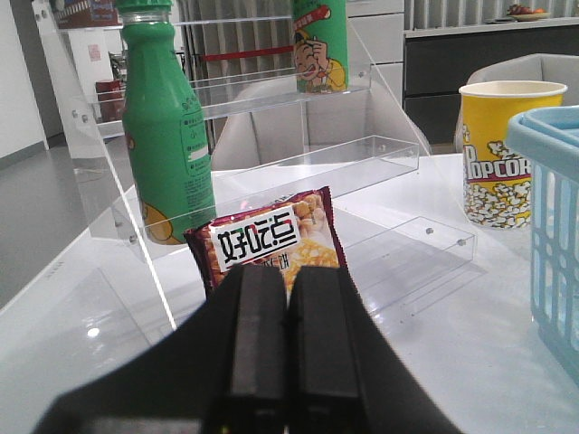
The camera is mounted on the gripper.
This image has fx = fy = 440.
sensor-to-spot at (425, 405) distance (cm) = 7
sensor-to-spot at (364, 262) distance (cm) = 53
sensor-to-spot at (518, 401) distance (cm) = 33
